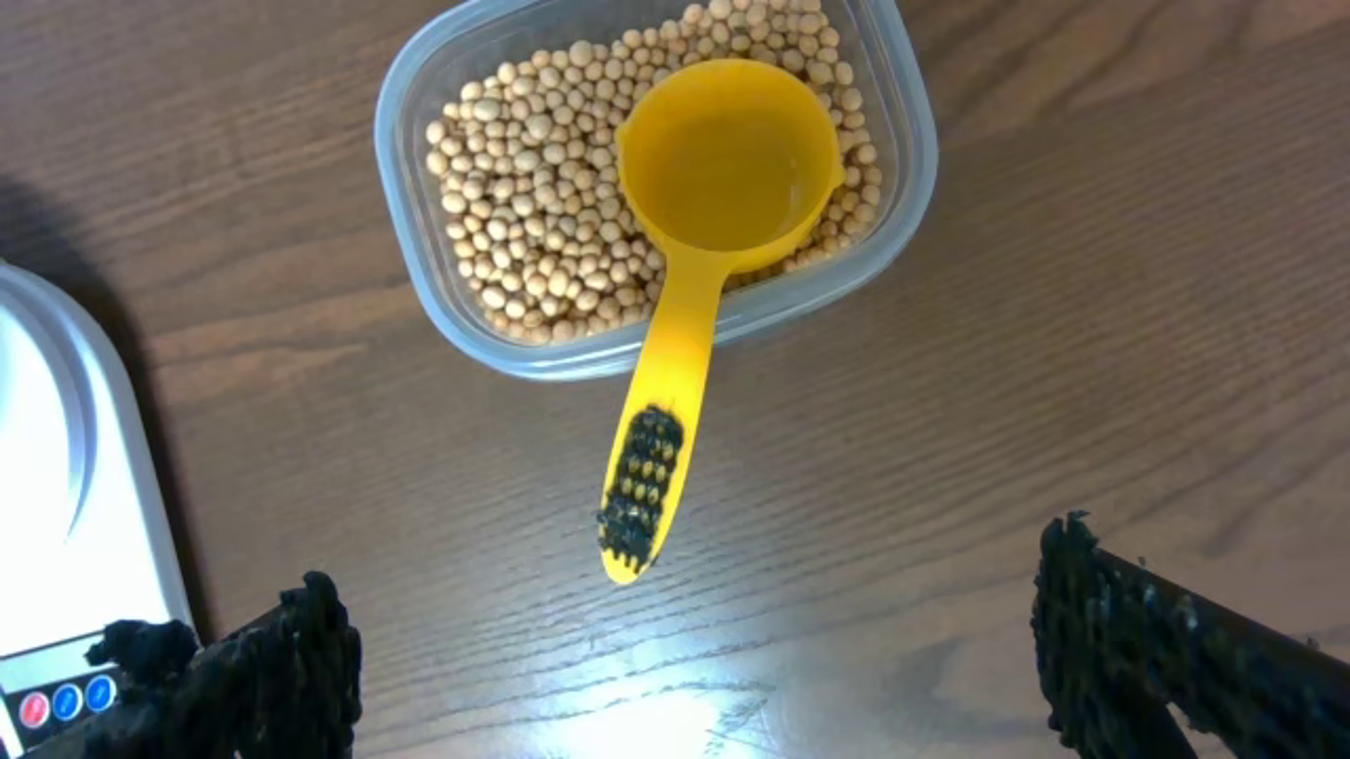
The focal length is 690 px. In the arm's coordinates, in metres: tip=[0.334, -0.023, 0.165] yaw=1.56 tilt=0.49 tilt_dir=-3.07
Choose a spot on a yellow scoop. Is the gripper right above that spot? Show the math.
Yellow scoop: at (728, 144)
Going straight down, the gripper lands at: (690, 493)
Gap right in the picture ~ 0.013 m
Gap up in the picture ~ 0.116 m
Picture right, in the arm's axes = (cos(yaw), sin(yaw)) = (cos(1.56), sin(1.56)) = (0.011, 1.000)
Picture up, in the arm's axes = (-sin(yaw), cos(yaw)) = (-1.000, 0.011)
Move = gap right * picture right + gap up * picture up = 0.013 * (0.011, 1.000) + 0.116 * (-1.000, 0.011) = (-0.116, 0.014) m
Target = tip + move = (0.334, -0.023) + (-0.116, 0.014) = (0.218, -0.009) m
Distance to move = sqrt((-0.116)**2 + 0.014**2) = 0.117 m
Lined up (within 0.02 m)? 0.117 >= 0.02, so no
